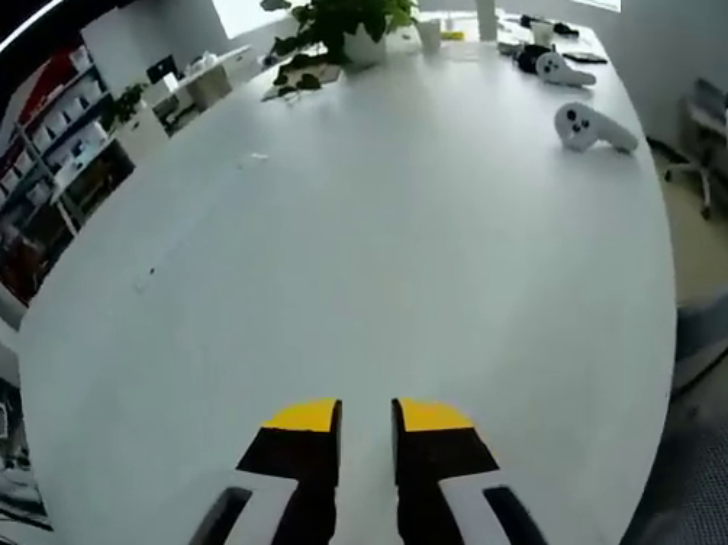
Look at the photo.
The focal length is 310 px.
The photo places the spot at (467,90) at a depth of 0.471 m.
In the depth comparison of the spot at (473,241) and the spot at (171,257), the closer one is the spot at (473,241).
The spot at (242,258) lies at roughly 0.331 m from the camera.
